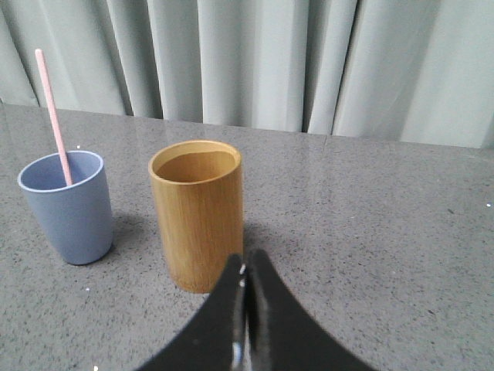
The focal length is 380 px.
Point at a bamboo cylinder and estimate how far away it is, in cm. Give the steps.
Position in the image: (196, 212)
Edge pixels: (159, 224), (242, 208)
Span in the image = sqrt((242 - 159)**2 + (224 - 208)**2) = 85 px
Physical span ~ 7.7 cm
Depth = focal length * physical span / span in the image = 380 * 7.7 / 85 = 34.4 cm
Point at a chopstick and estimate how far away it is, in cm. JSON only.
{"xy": [52, 115], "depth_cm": 39.3}
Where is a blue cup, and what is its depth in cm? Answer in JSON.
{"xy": [70, 205], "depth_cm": 35.4}
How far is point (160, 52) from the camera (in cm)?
68.3
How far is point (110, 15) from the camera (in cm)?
66.0
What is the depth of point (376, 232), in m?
0.45
